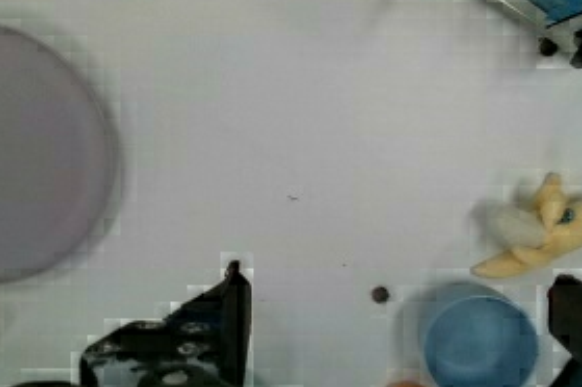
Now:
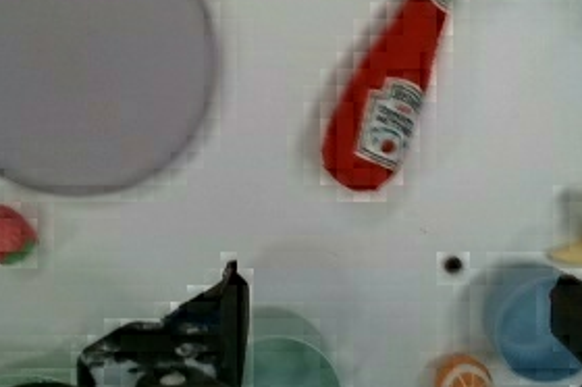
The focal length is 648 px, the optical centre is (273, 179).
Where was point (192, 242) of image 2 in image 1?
[327, 200]
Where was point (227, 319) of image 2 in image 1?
on the gripper
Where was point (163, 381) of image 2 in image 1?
on the gripper
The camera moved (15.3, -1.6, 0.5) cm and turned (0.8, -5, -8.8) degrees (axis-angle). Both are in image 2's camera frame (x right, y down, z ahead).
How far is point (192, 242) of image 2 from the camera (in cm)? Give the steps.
In image 1: (327, 200)
Lens distortion: small
Corrected for the turn = (327, 200) rotated by (-0.8, 5, 8.8) degrees = (380, 222)
Disparity in x = 380 - 192 = 188 px
Pixels from centre = 380 - 273 = 107 px
Depth = (focal length · move right - pixels from centre · move ahead) / disparity = (648 · 15.3 - 107 · 0.5) / 188 = (9914.4 - 53.5) / 188 = 9860.9 / 188 = 52.5 cm
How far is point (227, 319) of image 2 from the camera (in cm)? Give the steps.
In image 1: it moves with the camera, so can't triangulate
Depth ≈ 13.0 cm
